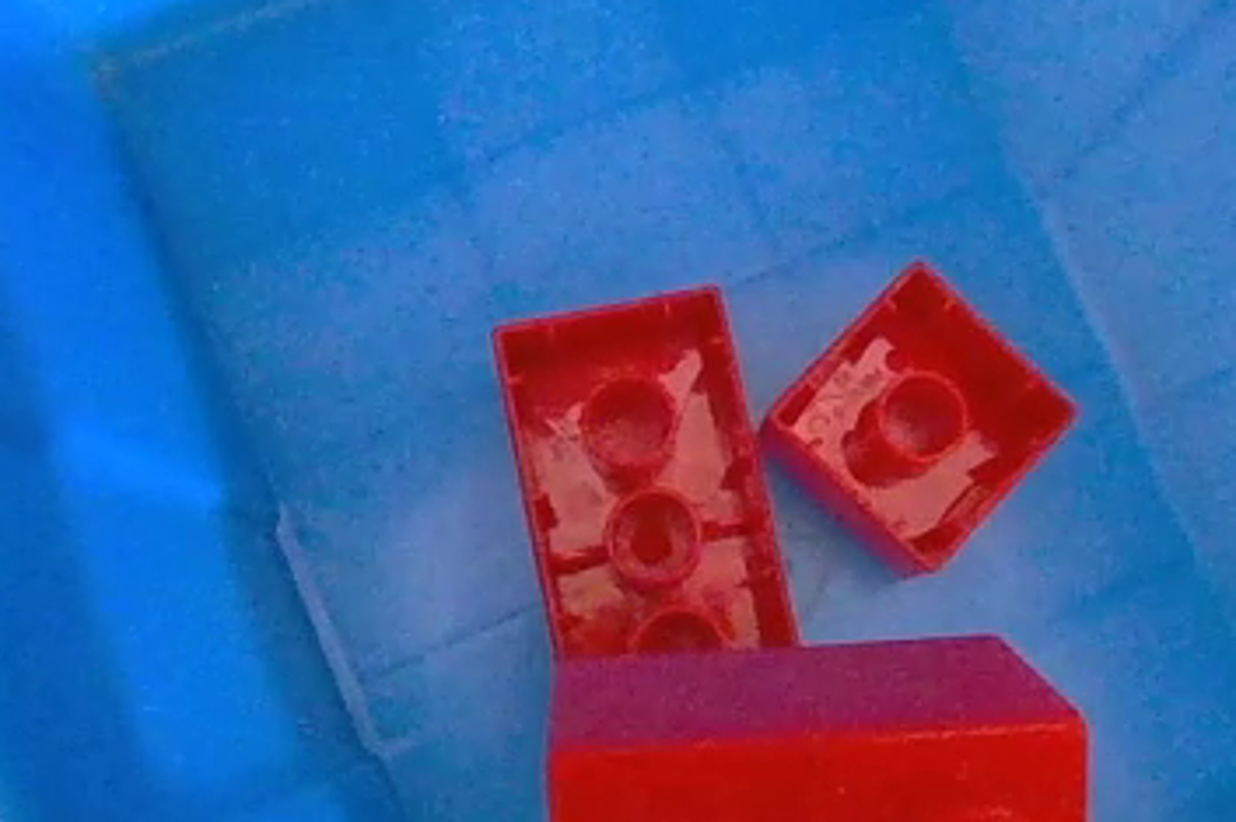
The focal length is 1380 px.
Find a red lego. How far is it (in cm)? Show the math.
Pixel: (922, 417)
Endpoints: (835, 508), (997, 338)
Size in pixels = sqrt((997 - 835)**2 + (508 - 338)**2) = 235 px
Physical size ~ 3.3 cm
Depth = focal length * physical size / size in pixels = 1380 * 3.3 / 235 = 19.4 cm
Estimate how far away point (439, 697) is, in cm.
19.7
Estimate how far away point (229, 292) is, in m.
0.20
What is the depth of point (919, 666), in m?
0.09
